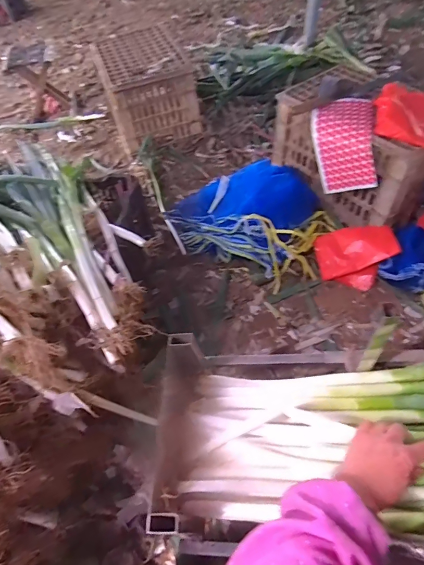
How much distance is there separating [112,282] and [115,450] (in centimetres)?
38.9

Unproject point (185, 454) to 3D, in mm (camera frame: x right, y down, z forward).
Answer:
(-44, 288, 590)

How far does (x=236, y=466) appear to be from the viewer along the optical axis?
1.927ft

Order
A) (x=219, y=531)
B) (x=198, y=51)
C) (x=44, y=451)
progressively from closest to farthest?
(x=44, y=451), (x=219, y=531), (x=198, y=51)

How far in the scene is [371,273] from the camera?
100.3 cm

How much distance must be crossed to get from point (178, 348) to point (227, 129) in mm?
1226

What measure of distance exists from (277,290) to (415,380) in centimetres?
48.3

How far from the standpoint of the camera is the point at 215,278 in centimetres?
108.3

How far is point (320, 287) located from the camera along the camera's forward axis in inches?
41.15

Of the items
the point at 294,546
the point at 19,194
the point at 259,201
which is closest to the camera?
the point at 294,546

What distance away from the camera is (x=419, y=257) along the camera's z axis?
94.2cm

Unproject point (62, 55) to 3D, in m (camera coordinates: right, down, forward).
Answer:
(-0.907, -1.378, 2.147)

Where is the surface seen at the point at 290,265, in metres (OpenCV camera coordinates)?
(0.238, -0.053, 1.074)

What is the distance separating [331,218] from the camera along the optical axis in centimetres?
114.5

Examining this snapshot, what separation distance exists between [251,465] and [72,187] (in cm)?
79.1

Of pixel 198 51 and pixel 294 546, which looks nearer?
pixel 294 546

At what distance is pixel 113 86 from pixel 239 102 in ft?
2.047

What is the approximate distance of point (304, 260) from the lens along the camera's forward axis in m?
1.036

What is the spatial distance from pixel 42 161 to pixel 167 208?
426 millimetres

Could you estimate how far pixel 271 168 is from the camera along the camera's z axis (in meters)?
1.188

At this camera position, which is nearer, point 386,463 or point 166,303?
point 386,463

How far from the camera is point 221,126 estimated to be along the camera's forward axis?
1.570m
